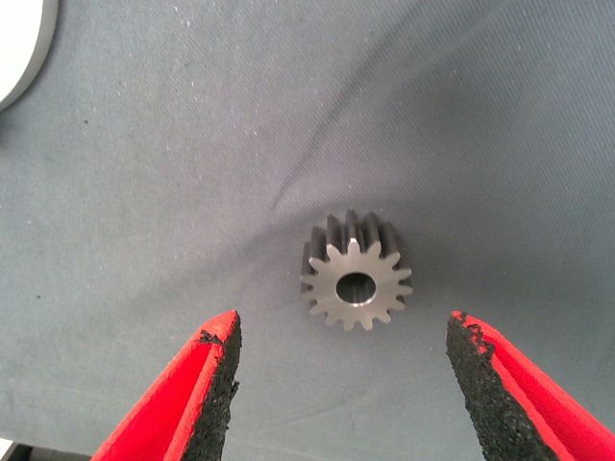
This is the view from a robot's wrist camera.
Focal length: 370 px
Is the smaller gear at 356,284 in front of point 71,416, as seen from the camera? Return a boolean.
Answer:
True
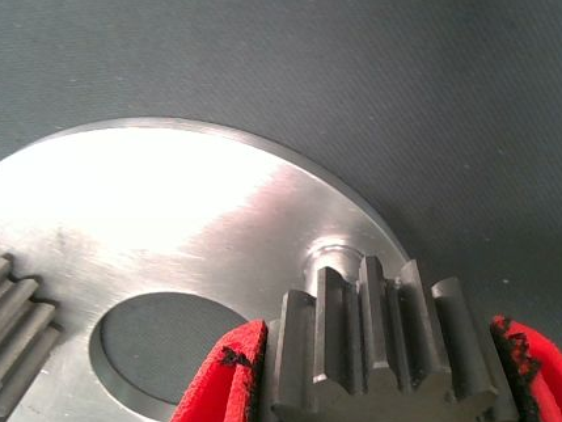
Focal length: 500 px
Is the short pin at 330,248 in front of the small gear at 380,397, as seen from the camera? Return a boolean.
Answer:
False
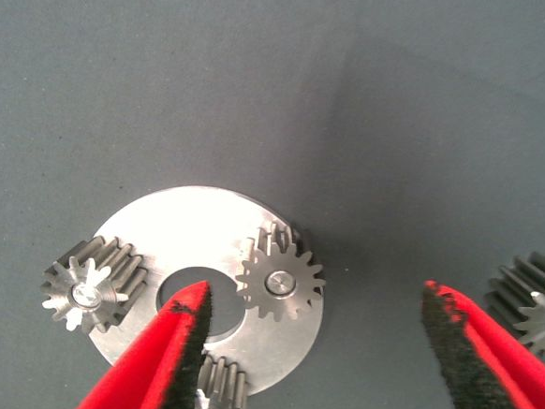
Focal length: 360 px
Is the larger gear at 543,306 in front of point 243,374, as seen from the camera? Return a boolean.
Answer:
True
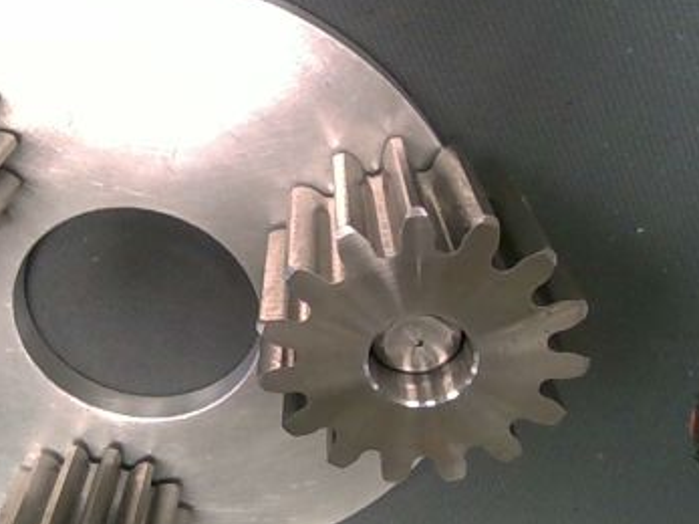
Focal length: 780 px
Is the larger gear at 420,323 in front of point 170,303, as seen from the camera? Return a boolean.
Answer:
True
